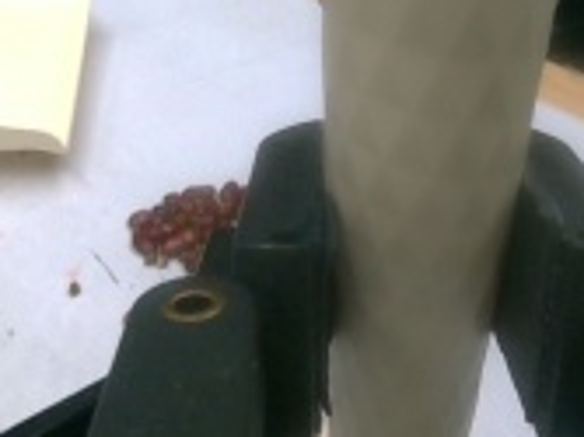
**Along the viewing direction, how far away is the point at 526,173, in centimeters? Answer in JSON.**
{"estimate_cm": 8.6}

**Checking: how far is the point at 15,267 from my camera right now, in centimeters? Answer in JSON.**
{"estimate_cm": 32.2}

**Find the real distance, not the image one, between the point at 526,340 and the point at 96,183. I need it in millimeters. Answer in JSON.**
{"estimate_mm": 312}

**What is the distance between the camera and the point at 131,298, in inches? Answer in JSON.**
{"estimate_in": 12.3}

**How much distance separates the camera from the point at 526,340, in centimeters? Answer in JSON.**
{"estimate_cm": 8.3}

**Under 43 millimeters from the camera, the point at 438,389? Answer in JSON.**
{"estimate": false}

